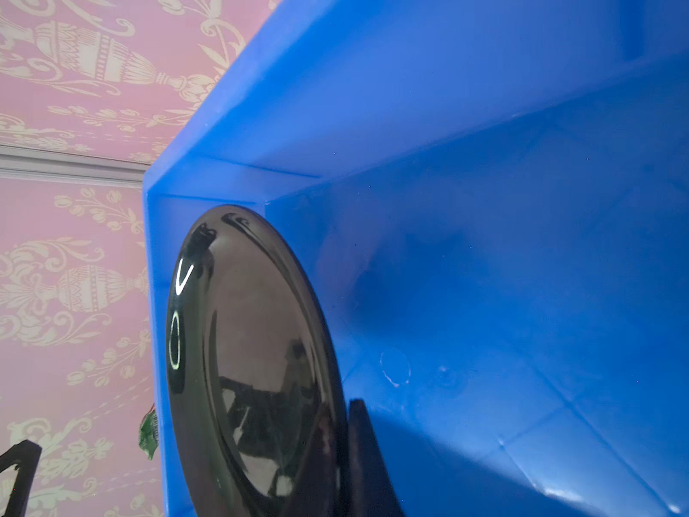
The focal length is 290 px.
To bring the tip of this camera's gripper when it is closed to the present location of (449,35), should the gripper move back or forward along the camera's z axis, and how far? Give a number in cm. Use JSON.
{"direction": "back", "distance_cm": 2.2}

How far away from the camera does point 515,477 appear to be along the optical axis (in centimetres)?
12.8

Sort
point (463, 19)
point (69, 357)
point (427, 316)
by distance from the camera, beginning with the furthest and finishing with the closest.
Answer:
point (69, 357)
point (427, 316)
point (463, 19)

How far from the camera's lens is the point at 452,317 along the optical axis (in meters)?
0.144

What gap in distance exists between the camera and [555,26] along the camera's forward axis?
0.240ft

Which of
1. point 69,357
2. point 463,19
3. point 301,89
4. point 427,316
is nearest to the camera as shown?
point 463,19

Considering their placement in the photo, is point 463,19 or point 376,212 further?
point 376,212

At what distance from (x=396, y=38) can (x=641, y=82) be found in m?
0.083

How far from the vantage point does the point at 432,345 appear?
152 mm

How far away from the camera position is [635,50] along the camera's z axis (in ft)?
0.276

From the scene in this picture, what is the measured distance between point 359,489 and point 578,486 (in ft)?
0.344

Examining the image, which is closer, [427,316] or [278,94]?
[278,94]

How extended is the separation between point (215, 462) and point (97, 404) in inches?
21.98

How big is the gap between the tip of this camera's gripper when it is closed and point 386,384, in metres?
0.087

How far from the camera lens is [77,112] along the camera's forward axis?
0.380m

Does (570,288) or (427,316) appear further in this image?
(427,316)

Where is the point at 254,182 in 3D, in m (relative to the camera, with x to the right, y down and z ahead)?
(-0.060, -0.048, 0.192)

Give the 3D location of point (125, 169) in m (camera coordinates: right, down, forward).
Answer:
(-0.431, -0.165, 0.557)

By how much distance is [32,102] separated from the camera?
13.83 inches

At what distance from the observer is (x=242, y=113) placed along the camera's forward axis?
0.105 metres

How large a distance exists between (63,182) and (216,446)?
1.996 ft

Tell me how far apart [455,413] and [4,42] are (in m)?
0.467

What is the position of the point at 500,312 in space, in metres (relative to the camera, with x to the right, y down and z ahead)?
(0.067, 0.022, 0.128)

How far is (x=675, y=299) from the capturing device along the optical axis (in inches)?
3.59

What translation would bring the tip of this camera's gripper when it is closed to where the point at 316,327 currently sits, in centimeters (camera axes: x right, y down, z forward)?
(-0.6, -2.9, -0.6)

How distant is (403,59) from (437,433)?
159mm

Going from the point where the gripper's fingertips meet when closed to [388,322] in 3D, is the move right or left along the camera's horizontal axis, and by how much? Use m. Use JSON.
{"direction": "right", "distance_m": 0.028}
